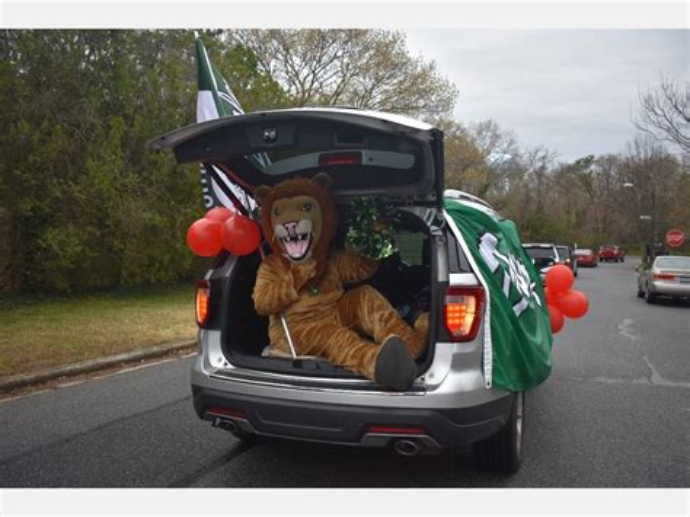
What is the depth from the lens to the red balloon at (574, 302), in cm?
550.8
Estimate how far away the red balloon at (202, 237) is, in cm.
386.3
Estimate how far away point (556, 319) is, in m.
5.473
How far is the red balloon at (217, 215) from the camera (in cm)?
398.8
